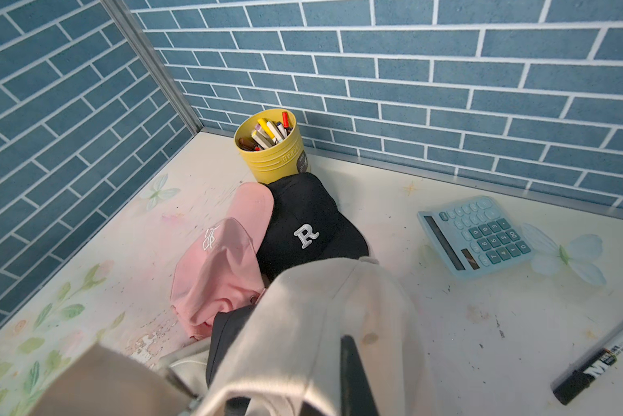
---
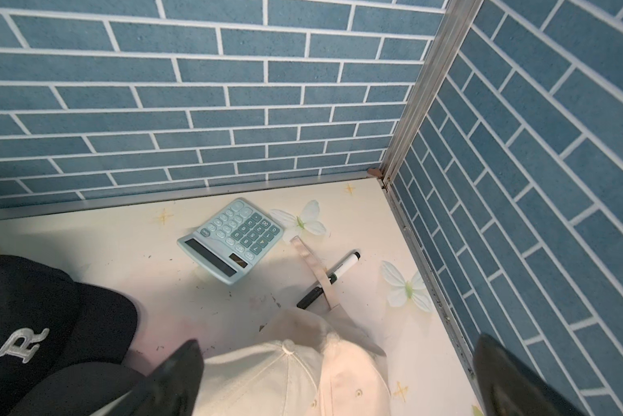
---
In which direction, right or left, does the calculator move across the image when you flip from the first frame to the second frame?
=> left
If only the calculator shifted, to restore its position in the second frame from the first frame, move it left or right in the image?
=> left
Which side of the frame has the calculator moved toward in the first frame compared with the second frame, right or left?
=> right
